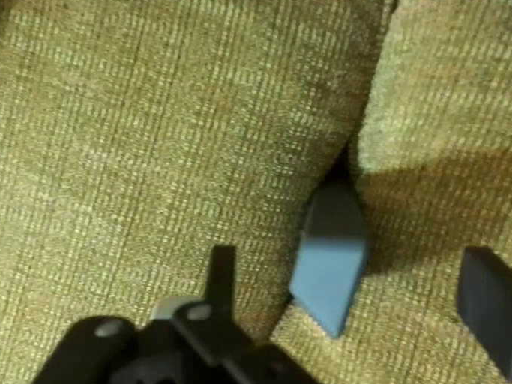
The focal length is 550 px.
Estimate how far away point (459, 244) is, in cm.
25.5
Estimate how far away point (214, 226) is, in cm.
28.6
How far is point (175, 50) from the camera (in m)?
0.270
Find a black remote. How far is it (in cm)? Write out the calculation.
Pixel: (333, 248)
Edges: (300, 237), (369, 253)
Apparent span = sqrt((369 - 300)**2 + (253 - 237)**2) = 71 px
Real span ~ 2.8 cm
Distance = focal length * real span / apparent span = 550 * 2.8 / 71 = 21.7 cm
